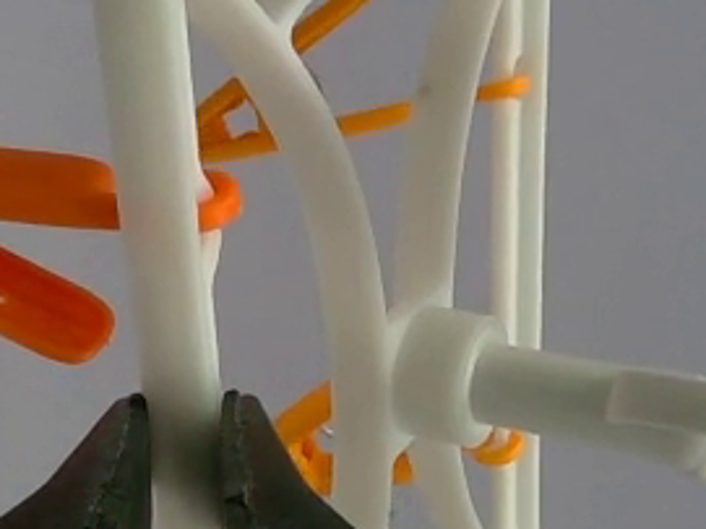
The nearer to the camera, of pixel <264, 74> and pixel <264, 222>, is pixel <264, 74>.
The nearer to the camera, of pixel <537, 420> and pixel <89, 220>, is pixel <89, 220>.
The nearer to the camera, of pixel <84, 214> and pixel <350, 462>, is pixel <84, 214>.
